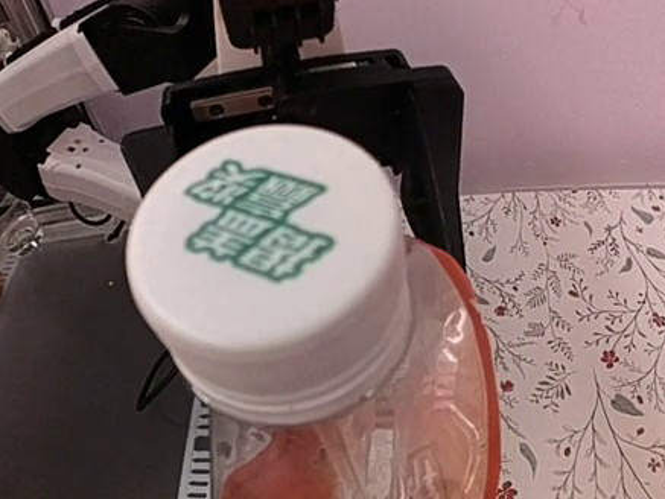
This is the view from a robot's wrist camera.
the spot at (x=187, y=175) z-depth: 64 mm.
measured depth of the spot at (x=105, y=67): 290 mm.
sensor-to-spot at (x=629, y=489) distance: 341 mm.
